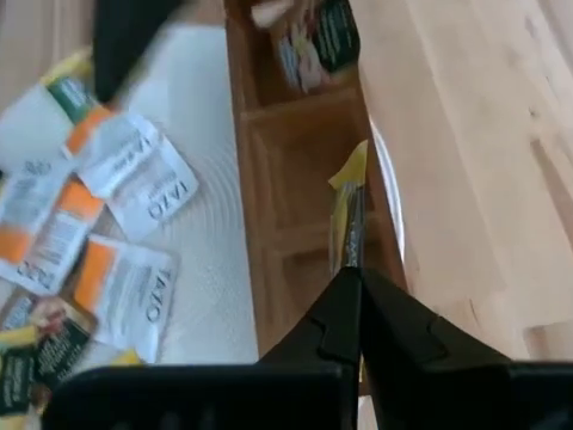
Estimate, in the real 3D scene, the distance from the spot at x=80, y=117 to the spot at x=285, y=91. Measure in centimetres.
18.2 centimetres
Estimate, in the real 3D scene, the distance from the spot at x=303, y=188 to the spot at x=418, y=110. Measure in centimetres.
9.7 centimetres
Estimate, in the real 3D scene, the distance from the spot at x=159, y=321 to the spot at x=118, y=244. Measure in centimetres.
6.4 centimetres
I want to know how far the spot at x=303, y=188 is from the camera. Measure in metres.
0.256 metres
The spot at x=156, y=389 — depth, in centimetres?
3.6 centimetres
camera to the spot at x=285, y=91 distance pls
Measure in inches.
10.0 inches
